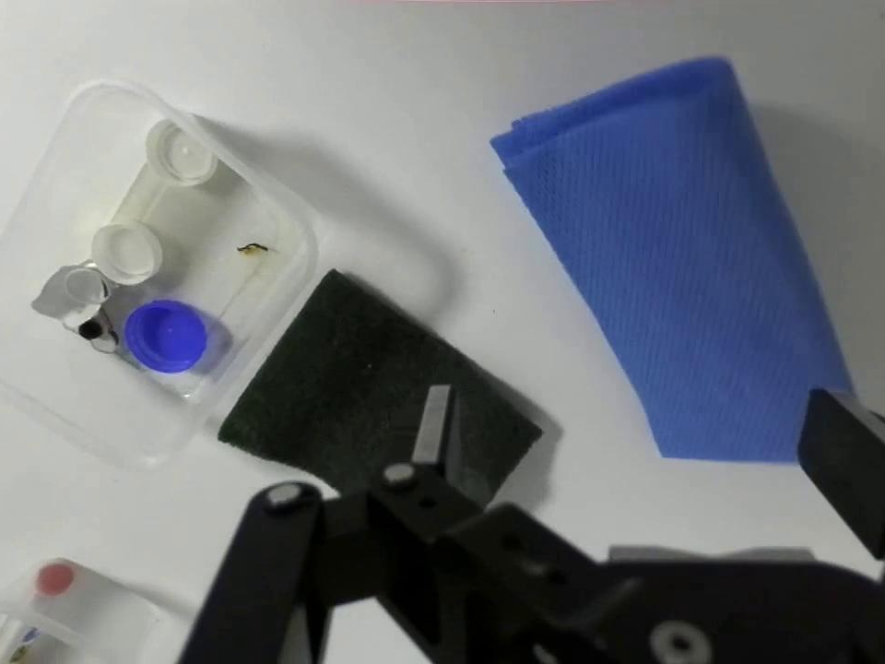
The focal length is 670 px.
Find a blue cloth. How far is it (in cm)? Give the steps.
Position in the image: (637, 169)
Edges: (595, 314), (796, 234)
Apparent span = sqrt((796 - 595)^2 + (314 - 234)^2) = 216 px
True span: about 9.4 cm
Depth = focal length * true span / apparent span = 670 * 9.4 / 216 = 29.2 cm
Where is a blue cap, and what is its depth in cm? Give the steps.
Position in the image: (166, 328)
Edges: (138, 308), (193, 363)
Apparent span = sqrt((193 - 138)^2 + (363 - 308)^2) = 78 px
True span: about 3.9 cm
Depth = focal length * true span / apparent span = 670 * 3.9 / 78 = 33.5 cm
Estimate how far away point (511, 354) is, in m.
0.37
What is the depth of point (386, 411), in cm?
36.7
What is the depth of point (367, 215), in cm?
33.7
